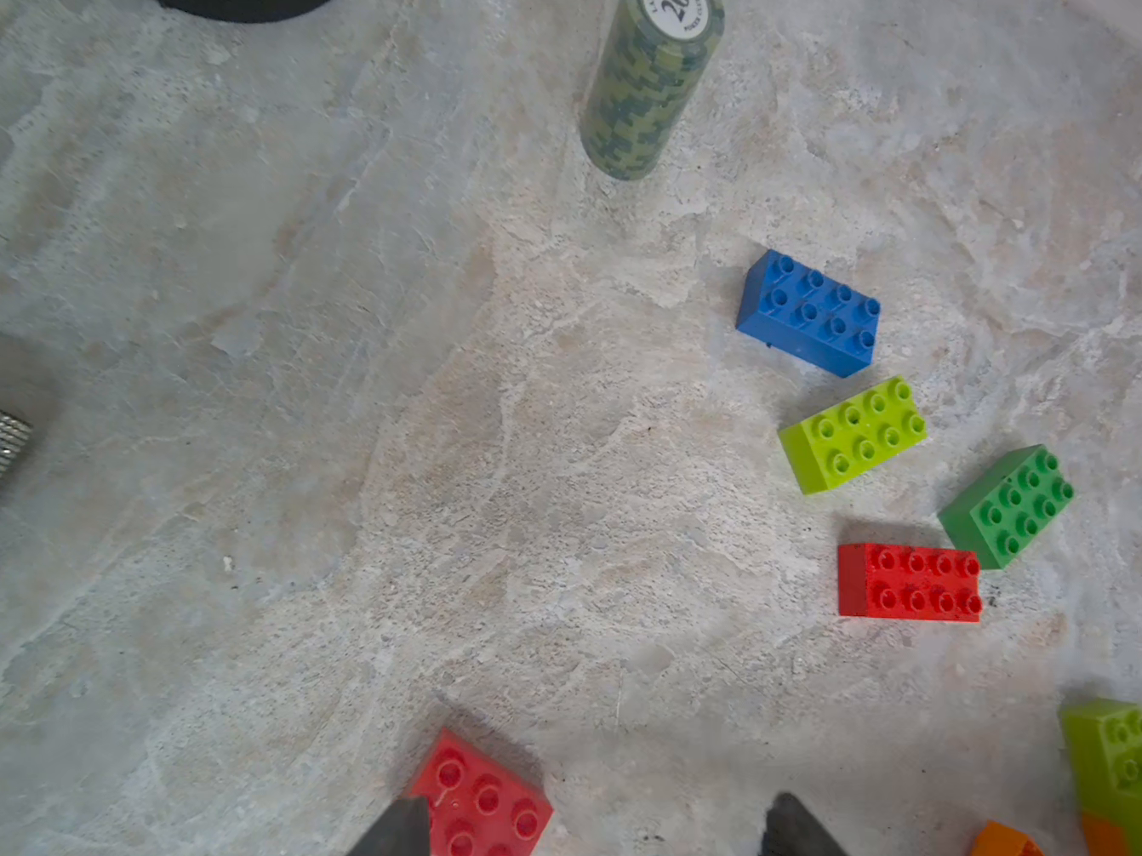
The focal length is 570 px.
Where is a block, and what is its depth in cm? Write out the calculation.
Pixel: (900, 581)
Opposite edges: (838, 578), (976, 587)
Size in pixels = √((976 − 838)² + (587 − 578)²) = 138 px
Real size ≈ 6.7 cm
Distance from the camera = focal length × real size / size in pixels = 570 × 6.7 / 138 = 27.7 cm
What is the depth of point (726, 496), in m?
0.257
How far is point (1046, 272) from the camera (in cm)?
33.4
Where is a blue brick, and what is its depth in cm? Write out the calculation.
Pixel: (803, 311)
Opposite edges: (745, 285), (873, 345)
Size in pixels = √((873 − 745)² + (345 − 285)²) = 141 px
Real size ≈ 6.6 cm
Distance from the camera = focal length × real size / size in pixels = 570 × 6.6 / 141 = 26.7 cm
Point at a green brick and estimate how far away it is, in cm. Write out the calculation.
Pixel: (860, 432)
Opposite edges: (792, 466), (916, 408)
Size in pixels = √((916 − 792)² + (466 − 408)²) = 137 px
Real size ≈ 6.7 cm
Distance from the camera = focal length × real size / size in pixels = 570 × 6.7 / 137 = 27.9 cm
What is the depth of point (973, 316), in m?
0.314
